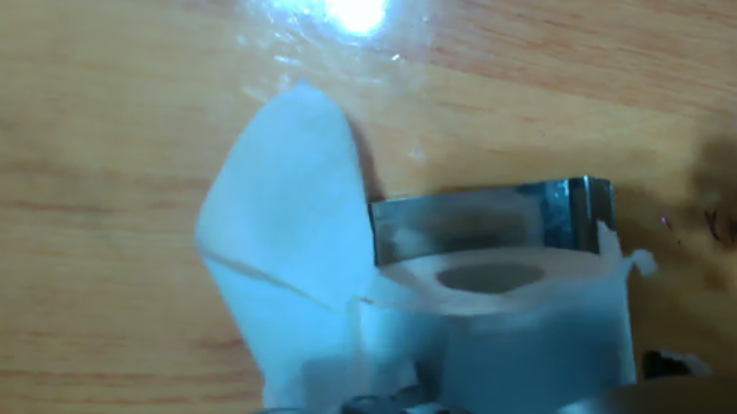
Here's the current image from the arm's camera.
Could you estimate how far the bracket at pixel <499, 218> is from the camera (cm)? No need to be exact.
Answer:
It's 29 centimeters away.
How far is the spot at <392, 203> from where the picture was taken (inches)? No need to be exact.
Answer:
11 inches, roughly.
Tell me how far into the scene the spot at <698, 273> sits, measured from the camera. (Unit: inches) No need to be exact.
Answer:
Around 12 inches.
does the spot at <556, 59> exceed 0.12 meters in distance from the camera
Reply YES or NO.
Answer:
YES
